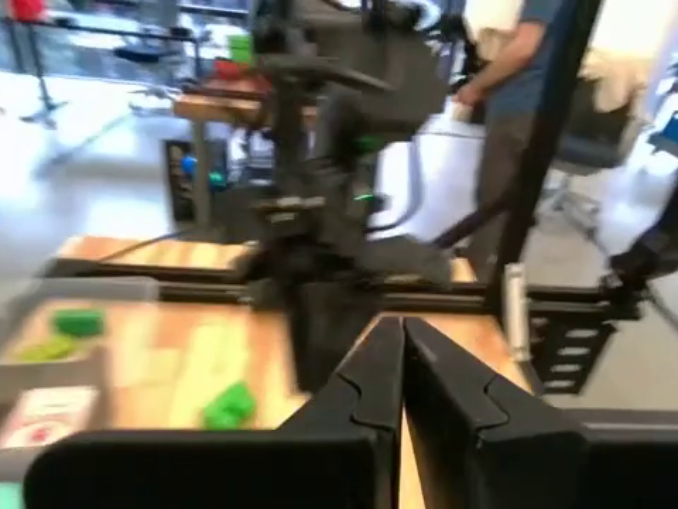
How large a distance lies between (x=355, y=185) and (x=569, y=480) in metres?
0.273

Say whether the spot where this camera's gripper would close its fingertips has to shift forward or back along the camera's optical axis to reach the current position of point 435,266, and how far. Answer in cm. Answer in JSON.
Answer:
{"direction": "forward", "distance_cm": 16.2}

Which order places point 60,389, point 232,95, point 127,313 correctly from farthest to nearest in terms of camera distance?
point 232,95 > point 127,313 > point 60,389

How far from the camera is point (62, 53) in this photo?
4284mm

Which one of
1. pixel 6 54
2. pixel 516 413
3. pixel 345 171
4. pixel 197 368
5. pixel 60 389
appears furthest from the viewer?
pixel 6 54

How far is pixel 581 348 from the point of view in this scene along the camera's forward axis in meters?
0.796

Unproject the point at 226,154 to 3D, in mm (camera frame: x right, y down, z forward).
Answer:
(-649, -581, 2715)

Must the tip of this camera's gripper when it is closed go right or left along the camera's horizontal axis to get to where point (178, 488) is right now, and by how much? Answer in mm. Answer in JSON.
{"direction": "left", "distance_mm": 29}

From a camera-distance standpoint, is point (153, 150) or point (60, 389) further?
point (153, 150)

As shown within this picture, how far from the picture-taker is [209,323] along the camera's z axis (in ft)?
2.326

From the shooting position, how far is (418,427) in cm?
8.6

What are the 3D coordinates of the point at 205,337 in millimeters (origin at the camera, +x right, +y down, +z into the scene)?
(-195, 122, 683)

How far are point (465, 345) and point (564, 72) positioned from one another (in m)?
0.411

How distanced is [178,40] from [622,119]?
11.771ft

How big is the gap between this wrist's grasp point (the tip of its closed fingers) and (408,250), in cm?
15.8

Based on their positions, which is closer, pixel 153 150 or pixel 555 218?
pixel 555 218

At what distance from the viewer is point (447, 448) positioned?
6.8 cm

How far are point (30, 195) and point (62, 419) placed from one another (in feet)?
9.532

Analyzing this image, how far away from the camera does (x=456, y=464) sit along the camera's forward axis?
0.064m

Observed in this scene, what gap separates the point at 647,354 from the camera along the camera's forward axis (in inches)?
81.15

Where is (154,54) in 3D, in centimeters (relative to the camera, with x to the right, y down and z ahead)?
(-163.9, -178.6, 417.7)

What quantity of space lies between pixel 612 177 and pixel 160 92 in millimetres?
4295

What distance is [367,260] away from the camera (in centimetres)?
27.3

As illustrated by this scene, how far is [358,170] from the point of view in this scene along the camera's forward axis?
0.993 ft

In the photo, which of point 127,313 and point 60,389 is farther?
point 127,313

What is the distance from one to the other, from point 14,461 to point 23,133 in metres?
4.150

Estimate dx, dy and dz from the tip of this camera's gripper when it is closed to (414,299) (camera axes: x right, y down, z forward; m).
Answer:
(0.114, 0.056, 0.667)
